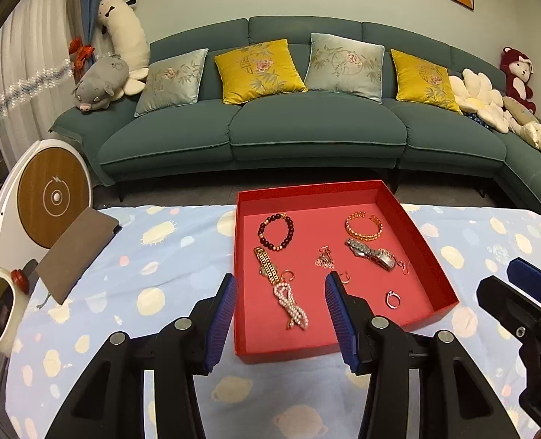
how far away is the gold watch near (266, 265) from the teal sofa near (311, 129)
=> 63.8 centimeters
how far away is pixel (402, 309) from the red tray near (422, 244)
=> 8.7 centimeters
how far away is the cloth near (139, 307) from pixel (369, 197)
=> 39.4 centimeters
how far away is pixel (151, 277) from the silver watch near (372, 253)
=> 30.9 centimeters
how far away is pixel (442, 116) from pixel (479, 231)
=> 82.0 centimeters
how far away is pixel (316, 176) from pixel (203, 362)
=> 114.3 centimeters
